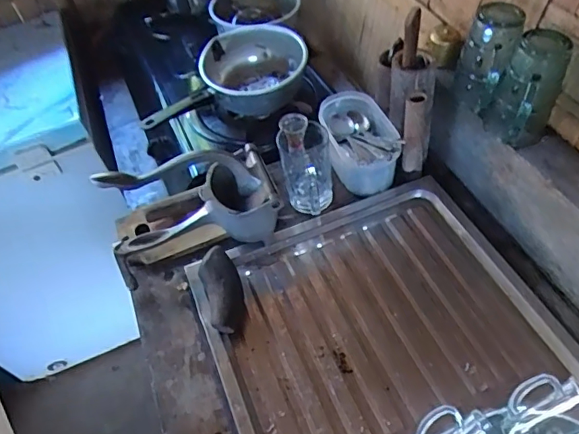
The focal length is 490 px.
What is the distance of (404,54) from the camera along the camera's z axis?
0.673 metres

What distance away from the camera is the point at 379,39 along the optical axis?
3.159 ft

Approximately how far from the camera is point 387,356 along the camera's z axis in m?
0.602

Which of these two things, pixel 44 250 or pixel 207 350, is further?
pixel 44 250

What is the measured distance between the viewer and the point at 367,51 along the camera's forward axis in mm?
1017

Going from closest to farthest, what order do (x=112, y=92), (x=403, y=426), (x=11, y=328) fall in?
(x=403, y=426) < (x=112, y=92) < (x=11, y=328)

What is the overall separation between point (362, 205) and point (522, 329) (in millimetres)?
276

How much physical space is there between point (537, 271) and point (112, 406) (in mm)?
1353

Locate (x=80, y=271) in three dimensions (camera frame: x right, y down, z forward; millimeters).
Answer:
(-564, 147, 1330)

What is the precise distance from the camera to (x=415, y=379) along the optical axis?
0.580 metres

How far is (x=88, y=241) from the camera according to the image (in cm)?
126.4

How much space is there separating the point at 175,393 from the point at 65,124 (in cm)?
67.5

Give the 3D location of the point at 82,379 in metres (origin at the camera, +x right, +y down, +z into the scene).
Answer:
(-0.661, 0.518, 1.568)

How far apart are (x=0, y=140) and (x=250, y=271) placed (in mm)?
661

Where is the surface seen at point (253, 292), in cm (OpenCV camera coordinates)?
(-5.0, 10.6, 68.7)

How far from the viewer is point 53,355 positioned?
4.958ft

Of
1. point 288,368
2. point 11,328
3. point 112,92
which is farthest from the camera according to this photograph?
point 11,328

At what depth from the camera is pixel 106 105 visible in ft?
3.927

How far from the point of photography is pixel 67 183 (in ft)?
3.644

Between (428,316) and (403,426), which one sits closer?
(403,426)

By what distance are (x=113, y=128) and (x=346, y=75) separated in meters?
0.545

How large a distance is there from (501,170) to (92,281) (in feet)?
3.655

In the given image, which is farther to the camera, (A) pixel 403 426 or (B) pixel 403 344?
(B) pixel 403 344
